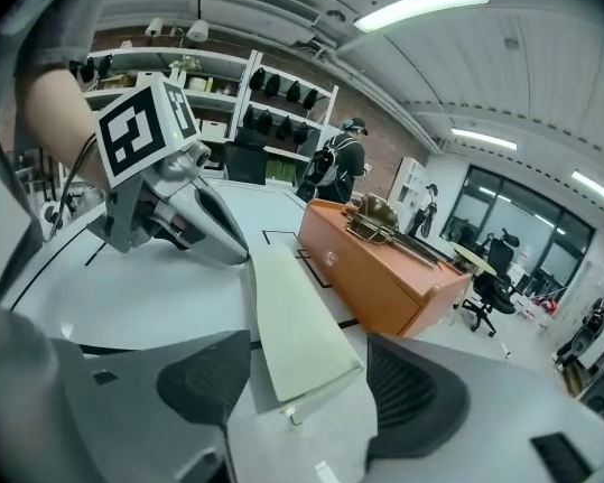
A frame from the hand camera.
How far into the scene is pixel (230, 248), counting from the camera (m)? 0.167 m.
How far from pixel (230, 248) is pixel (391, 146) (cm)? They're about 416.4 cm apart.
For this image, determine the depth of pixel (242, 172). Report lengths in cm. 140.7 cm from the camera.
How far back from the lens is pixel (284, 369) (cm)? About 8.5 cm.
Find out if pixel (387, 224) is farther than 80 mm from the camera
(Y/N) Y
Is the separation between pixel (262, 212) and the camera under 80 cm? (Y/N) Y
